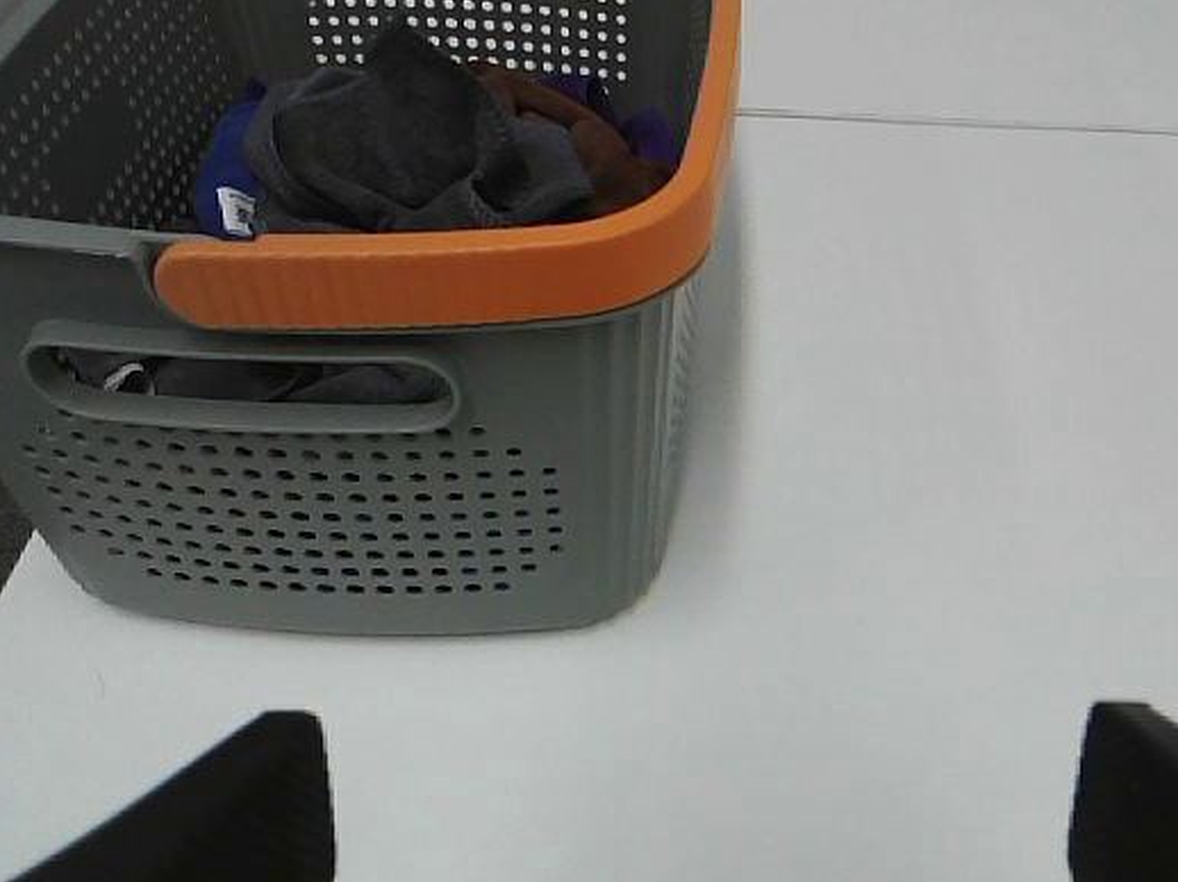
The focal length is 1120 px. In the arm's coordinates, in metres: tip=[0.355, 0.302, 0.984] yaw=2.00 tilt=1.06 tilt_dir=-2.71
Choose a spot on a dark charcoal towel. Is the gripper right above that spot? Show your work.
Dark charcoal towel: pixel (399, 144)
Spot straight below the gripper: below the image
Gap right in the image ~ -0.122 m
Gap up in the image ~ 0.354 m
Image right, in the arm's axes = (cos(yaw), sin(yaw)) = (cos(2.00), sin(2.00)) = (-0.416, 0.909)
Image up, in the arm's axes = (-sin(yaw), cos(yaw)) = (-0.909, -0.416)
Move = gap right * image right + gap up * image up = -0.122 * (-0.416, 0.909) + 0.354 * (-0.909, -0.416) = (-0.271, -0.258) m
Target = tip + move = (0.355, 0.302) + (-0.271, -0.258) = (0.084, 0.044) m
Distance to move = sqrt((-0.271)**2 + (-0.258)**2) = 0.374 m
Lined up (within 0.02 m)? 0.374 >= 0.02, so no
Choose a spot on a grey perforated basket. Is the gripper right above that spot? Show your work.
Grey perforated basket: pixel (367, 483)
Spot straight below the gripper: below the image
Gap right in the image ~ -0.101 m
Gap up in the image ~ 0.175 m
Image right, in the arm's axes = (cos(yaw), sin(yaw)) = (cos(2.00), sin(2.00)) = (-0.416, 0.909)
Image up, in the arm's axes = (-sin(yaw), cos(yaw)) = (-0.909, -0.416)
Move = gap right * image right + gap up * image up = -0.101 * (-0.416, 0.909) + 0.175 * (-0.909, -0.416) = (-0.117, -0.165) m
Target = tip + move = (0.355, 0.302) + (-0.117, -0.165) = (0.238, 0.137) m
Distance to move = sqrt((-0.117)**2 + (-0.165)**2) = 0.202 m
Lined up (within 0.02 m)? 0.202 >= 0.02, so no
